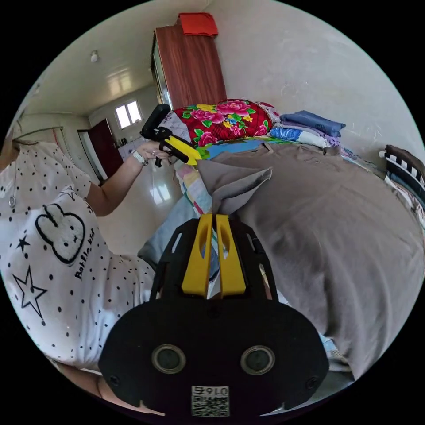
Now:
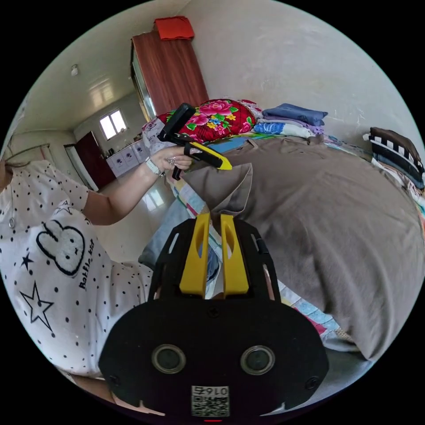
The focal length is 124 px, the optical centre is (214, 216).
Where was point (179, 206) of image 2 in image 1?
[186, 203]
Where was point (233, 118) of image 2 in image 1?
[250, 120]
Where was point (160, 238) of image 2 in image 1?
[163, 234]
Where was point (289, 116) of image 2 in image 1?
[307, 124]
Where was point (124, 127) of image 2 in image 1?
[139, 118]
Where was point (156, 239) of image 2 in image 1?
[159, 235]
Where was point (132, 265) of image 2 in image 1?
[131, 259]
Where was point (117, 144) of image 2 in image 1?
[131, 134]
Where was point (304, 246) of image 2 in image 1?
[316, 262]
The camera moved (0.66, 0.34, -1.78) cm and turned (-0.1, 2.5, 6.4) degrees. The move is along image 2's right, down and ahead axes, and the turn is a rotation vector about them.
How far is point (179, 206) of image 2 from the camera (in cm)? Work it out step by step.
In image 1: (186, 203)
Lens distortion: small
Corrected for the turn = (186, 203) rotated by (0.1, -2.5, -6.4) degrees = (179, 206)
Disparity in x = 179 − 179 = 0 px, too small to triangulate
Depth by eye ≈ 50.4 cm
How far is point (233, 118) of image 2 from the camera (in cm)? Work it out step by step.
In image 1: (250, 120)
Lens distortion: too large to triangulate
Depth by eye ≈ 80.3 cm
